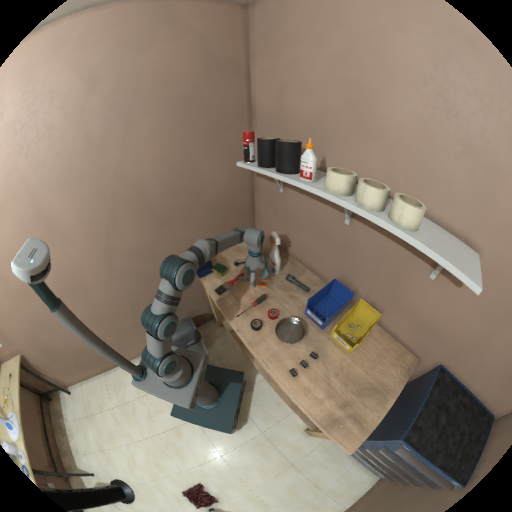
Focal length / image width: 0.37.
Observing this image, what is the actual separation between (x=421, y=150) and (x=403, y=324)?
0.803 metres

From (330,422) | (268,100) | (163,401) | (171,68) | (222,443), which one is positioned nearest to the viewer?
(330,422)

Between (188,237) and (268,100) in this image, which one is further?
(188,237)

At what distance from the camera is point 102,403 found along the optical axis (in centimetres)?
105.7

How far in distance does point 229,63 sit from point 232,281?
1.380 m

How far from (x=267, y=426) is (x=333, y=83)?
7.207 ft

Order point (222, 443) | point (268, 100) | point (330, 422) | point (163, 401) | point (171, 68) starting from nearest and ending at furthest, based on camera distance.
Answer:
point (330, 422) → point (171, 68) → point (268, 100) → point (222, 443) → point (163, 401)

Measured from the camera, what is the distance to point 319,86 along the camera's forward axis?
58.9 centimetres

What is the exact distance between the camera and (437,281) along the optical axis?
1.733 feet

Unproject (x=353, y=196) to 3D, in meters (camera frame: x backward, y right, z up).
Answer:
(-0.597, 0.345, 0.211)

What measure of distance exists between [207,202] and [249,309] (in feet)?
2.421

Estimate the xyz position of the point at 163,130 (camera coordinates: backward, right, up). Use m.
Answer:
(-0.795, -0.498, 0.676)

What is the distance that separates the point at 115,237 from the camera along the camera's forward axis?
93.5 centimetres

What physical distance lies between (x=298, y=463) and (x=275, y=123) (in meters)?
2.381

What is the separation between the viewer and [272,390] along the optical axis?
136.3 centimetres

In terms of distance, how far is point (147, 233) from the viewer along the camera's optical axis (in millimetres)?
1065

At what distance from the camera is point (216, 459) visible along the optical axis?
2.841ft

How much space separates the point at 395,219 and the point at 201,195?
3.547 ft

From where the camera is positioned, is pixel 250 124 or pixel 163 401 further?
pixel 163 401

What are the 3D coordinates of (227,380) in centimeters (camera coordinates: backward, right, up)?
(-119.6, -21.0, -91.6)

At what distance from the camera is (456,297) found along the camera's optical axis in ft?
1.494

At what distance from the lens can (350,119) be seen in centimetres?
58.0
